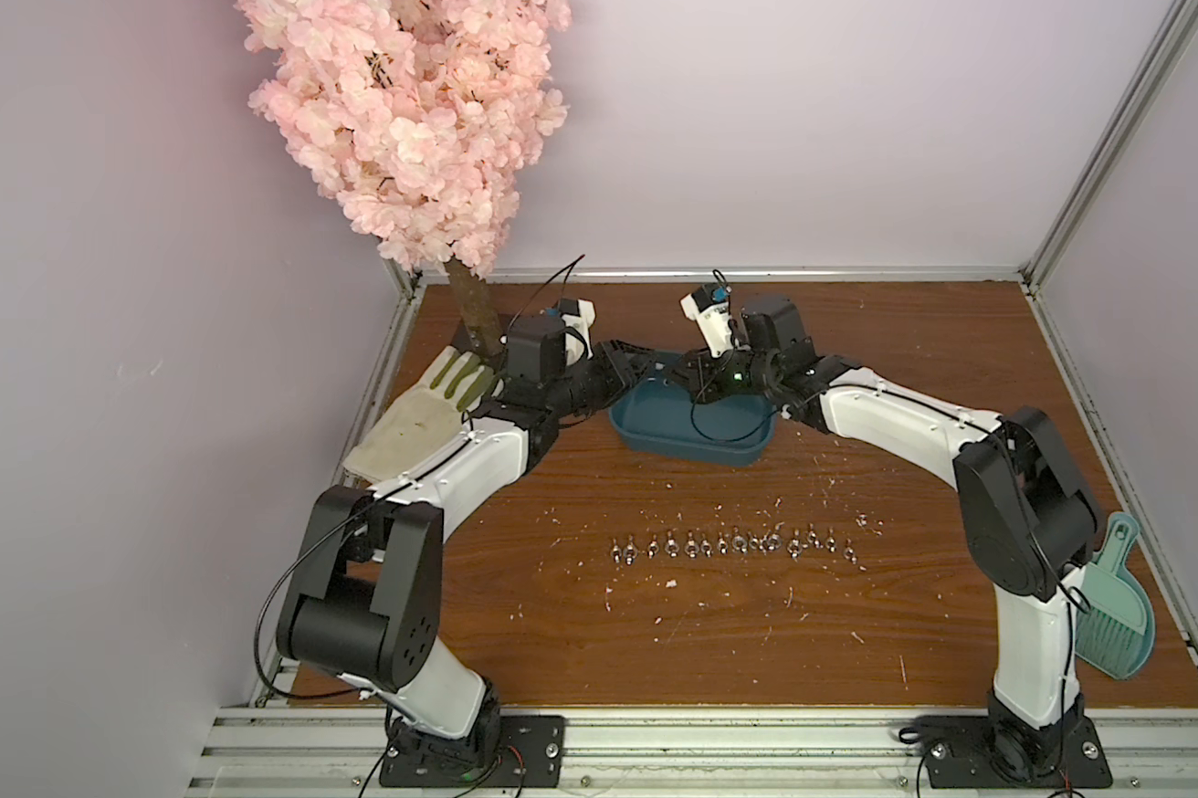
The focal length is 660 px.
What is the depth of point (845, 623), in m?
0.846
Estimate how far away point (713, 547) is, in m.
0.899
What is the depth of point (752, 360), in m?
0.797
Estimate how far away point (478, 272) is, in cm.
89.7
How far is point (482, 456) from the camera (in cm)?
59.4
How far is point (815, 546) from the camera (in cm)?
89.3
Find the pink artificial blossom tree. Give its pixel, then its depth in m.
(417, 85), 0.730 m
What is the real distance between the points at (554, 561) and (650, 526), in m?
0.138
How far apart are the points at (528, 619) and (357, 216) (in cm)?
53.6
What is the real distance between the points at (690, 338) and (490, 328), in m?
0.399
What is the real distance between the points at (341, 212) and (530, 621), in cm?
54.7
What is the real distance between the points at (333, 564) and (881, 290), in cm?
100.1
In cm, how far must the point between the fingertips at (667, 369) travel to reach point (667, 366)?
1.1
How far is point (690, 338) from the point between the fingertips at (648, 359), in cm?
8.1
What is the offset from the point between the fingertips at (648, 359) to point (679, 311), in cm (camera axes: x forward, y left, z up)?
-4.2, -4.2, 6.3
